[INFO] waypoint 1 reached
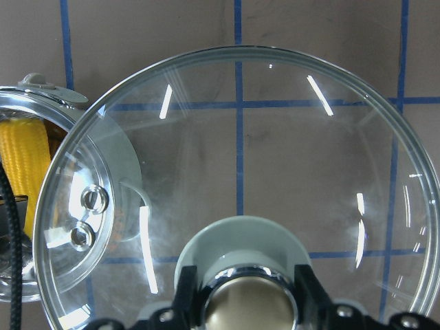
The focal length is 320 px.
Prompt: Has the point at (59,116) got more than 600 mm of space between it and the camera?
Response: no

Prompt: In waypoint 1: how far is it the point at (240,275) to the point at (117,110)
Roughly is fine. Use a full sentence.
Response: The segment joining the point at (240,275) and the point at (117,110) has a length of 118 mm.

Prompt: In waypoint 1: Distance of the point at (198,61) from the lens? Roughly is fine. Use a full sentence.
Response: Along the camera's viewing axis, the point at (198,61) is 175 mm out.

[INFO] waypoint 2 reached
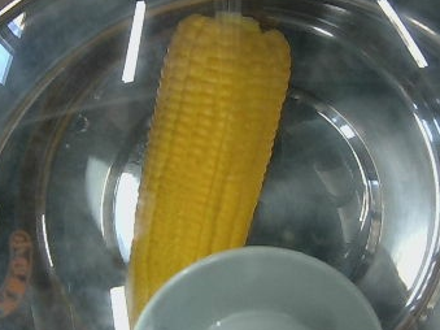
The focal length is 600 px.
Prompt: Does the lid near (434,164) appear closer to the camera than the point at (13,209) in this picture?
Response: no

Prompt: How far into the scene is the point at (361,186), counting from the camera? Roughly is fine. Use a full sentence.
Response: The point at (361,186) lies at roughly 291 mm from the camera.

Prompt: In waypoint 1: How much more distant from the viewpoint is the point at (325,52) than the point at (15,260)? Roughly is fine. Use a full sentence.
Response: Along the optical axis, the point at (325,52) lies beyond the point at (15,260) by 175 mm.

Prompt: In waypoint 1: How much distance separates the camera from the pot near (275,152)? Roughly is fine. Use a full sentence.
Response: The pot near (275,152) appears at a camera distance of 466 mm.

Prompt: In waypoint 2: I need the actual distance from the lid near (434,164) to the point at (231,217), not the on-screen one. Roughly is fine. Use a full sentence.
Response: The point at (231,217) lies at a distance from the lid near (434,164) of about 93 mm.

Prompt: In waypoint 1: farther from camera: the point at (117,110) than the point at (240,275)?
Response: yes

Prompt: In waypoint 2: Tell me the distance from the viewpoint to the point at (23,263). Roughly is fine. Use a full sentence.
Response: Along the camera's viewing axis, the point at (23,263) is 236 mm out.

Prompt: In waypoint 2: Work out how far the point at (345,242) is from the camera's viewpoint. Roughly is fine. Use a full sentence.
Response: The distance between the camera and the point at (345,242) comes out to 296 mm.

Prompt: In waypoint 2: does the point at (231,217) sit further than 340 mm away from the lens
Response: no

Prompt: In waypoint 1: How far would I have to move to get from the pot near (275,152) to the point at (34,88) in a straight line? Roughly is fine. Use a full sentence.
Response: A string stretched from the pot near (275,152) to the point at (34,88) would measure 315 mm.

